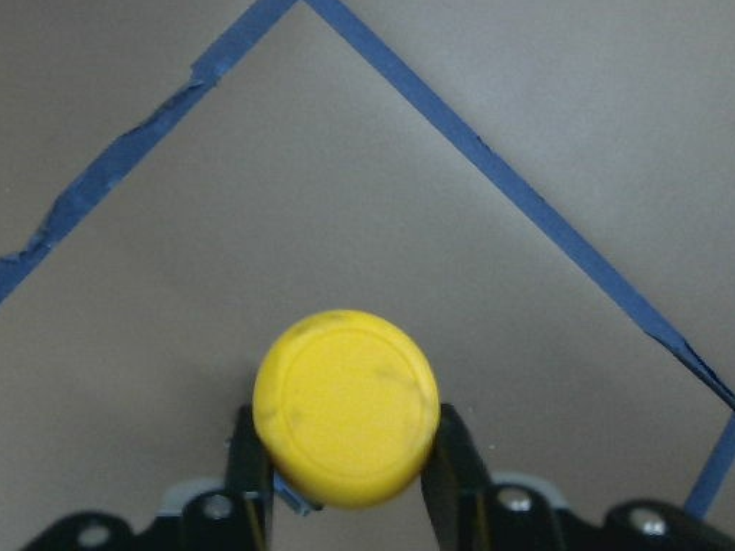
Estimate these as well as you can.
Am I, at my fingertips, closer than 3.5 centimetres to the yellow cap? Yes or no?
Yes
